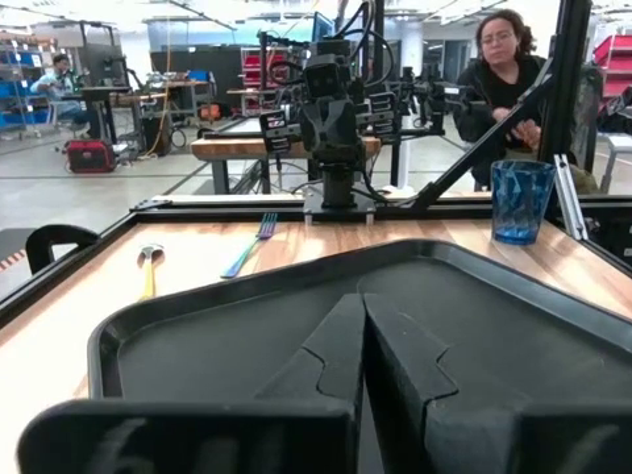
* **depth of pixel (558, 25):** 0.681 m.
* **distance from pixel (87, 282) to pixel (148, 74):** 5.325 m.
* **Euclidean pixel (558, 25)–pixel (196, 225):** 0.695 m.
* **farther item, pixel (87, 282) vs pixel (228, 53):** Pixel (228, 53).
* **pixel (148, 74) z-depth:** 5.175 m.
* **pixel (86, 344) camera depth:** 0.426 m.
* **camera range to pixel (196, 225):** 0.764 m.
